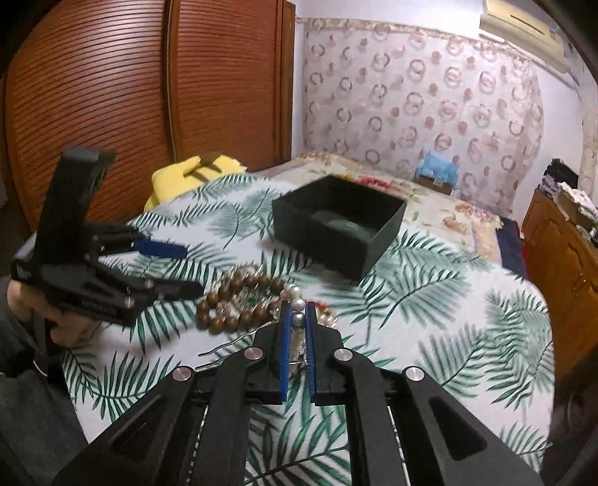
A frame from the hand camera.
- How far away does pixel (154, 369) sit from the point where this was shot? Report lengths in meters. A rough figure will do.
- That's 0.15 meters.
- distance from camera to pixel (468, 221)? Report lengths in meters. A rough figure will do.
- 0.95 meters, roughly.
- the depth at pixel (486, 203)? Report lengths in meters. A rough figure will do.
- Close to 1.49 meters.
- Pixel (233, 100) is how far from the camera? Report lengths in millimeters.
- 930 millimeters.
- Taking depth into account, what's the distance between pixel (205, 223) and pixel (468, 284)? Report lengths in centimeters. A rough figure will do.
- Just about 39 centimeters.
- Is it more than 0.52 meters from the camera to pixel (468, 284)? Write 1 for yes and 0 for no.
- 0
